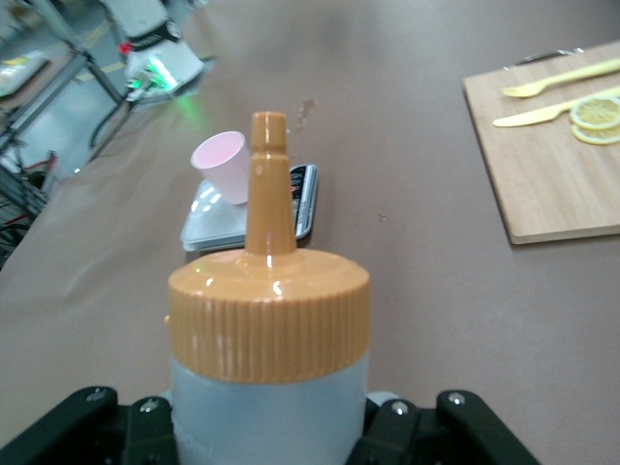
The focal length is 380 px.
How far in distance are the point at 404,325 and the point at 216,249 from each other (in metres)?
0.29

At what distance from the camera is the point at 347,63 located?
0.80m

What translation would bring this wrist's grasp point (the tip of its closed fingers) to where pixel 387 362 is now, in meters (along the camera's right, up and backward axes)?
(0.086, -0.071, -0.216)

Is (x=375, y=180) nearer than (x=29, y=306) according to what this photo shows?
Yes

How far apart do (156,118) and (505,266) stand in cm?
86.3

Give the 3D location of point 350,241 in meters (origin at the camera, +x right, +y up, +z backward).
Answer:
(0.050, -0.010, -0.493)

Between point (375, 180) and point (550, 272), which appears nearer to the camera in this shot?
point (550, 272)

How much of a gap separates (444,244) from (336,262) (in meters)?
0.23

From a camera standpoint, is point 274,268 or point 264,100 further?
point 264,100

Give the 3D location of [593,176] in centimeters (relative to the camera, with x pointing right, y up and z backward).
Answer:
(31.7, 6.5, -41.9)

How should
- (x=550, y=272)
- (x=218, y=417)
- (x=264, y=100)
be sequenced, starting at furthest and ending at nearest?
1. (x=264, y=100)
2. (x=550, y=272)
3. (x=218, y=417)

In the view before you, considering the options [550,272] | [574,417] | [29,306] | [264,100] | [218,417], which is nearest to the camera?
[218,417]

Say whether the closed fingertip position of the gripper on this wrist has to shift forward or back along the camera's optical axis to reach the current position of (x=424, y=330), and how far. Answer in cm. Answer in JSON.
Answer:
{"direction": "forward", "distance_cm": 22.3}

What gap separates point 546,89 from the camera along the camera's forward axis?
523mm

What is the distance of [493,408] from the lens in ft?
1.07

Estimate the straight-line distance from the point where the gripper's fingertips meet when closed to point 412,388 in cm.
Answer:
23.6

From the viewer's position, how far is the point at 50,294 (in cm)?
62.4

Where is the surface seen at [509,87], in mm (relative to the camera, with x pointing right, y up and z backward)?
(293, 218, -553)

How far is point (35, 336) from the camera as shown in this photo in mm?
571

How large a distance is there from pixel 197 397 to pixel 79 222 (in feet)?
2.62

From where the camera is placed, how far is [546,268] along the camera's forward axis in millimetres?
386

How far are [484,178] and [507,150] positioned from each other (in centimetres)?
4.5

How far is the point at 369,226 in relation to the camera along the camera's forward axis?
19.64 inches

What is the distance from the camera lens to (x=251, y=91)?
33.78 inches

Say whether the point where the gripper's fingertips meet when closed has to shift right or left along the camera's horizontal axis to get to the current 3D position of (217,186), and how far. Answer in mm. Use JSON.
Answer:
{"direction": "left", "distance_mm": 120}

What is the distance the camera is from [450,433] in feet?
0.32

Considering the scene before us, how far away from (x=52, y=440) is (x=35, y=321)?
64.2cm
